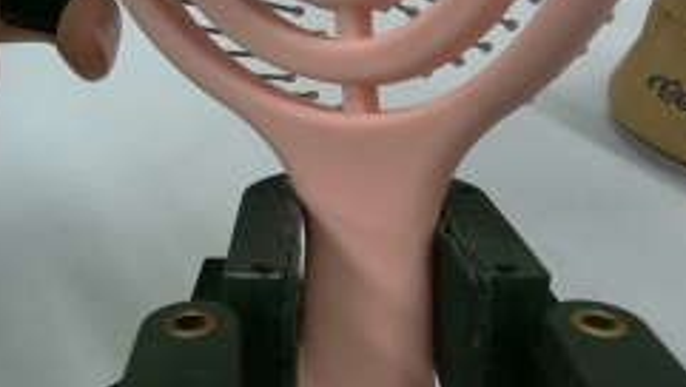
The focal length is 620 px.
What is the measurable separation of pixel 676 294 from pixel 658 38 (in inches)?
3.75

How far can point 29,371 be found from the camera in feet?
0.719

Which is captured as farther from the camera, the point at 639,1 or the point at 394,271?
the point at 639,1

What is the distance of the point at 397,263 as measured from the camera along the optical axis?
8.7cm

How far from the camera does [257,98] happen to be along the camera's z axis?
0.080 metres

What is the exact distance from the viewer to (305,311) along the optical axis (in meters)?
0.090

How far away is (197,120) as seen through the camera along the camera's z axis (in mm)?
311

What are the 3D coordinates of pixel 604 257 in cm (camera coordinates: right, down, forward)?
(9.5, 2.3, 23.2)

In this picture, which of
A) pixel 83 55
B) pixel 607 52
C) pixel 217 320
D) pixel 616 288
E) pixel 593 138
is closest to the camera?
pixel 217 320

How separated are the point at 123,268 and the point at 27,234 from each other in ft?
0.179

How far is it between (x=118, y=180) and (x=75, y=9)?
0.534 ft

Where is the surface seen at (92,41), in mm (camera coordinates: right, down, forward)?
(-56, -34, 135)

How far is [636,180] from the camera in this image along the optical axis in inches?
10.07

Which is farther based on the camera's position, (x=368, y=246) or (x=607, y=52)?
(x=607, y=52)

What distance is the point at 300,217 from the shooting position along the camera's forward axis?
88 mm

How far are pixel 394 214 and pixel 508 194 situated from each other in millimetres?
183

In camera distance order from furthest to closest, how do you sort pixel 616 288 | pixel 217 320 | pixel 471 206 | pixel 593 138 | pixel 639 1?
1. pixel 639 1
2. pixel 593 138
3. pixel 616 288
4. pixel 471 206
5. pixel 217 320

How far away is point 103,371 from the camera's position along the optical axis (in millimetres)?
217

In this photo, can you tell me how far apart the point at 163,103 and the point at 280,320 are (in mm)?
273

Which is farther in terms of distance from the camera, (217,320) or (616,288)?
(616,288)

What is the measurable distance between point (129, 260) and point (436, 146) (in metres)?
0.201

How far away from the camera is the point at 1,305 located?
0.240m

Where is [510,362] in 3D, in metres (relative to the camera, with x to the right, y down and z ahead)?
(0.020, 0.020, 0.076)
